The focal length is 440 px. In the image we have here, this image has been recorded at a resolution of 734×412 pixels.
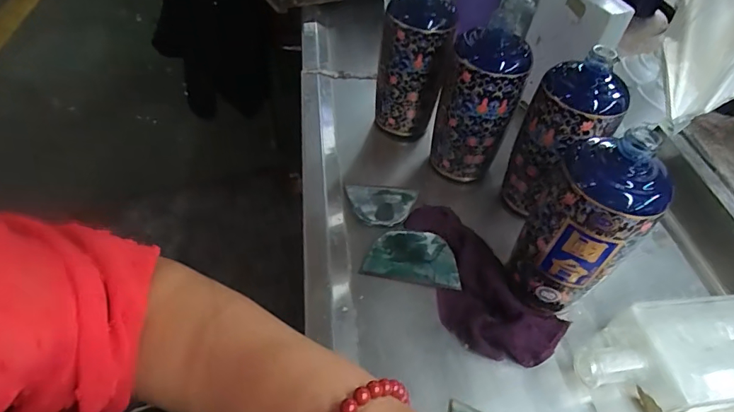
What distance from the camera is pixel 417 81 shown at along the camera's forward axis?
514 millimetres

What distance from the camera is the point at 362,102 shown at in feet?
2.176

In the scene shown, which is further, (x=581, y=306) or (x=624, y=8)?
(x=624, y=8)

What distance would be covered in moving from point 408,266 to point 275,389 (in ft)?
0.768

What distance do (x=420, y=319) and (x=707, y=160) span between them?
1.466 ft

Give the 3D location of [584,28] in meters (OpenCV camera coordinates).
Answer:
(0.265, -0.217, 0.532)

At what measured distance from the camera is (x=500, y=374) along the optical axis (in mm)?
382

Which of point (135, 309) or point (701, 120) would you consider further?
point (701, 120)

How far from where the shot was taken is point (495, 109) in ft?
1.479

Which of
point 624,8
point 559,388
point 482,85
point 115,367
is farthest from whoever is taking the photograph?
point 624,8

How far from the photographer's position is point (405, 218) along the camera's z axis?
48.1cm

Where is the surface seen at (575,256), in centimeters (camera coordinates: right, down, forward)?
(16.7, 4.0, 35.0)

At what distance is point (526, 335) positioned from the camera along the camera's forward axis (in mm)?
384

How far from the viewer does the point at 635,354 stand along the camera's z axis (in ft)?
1.207

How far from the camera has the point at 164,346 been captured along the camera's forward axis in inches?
10.34

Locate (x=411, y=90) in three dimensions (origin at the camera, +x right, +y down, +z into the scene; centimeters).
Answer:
(5.3, -13.6, 52.3)

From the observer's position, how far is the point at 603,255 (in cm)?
34.2

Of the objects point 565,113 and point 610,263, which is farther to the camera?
point 565,113

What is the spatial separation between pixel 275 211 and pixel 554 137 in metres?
0.882

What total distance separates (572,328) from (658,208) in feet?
0.503

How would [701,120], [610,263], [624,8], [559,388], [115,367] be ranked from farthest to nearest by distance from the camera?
[701,120] > [624,8] > [559,388] > [610,263] > [115,367]

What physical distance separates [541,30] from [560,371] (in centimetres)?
42.6

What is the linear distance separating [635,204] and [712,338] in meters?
0.157
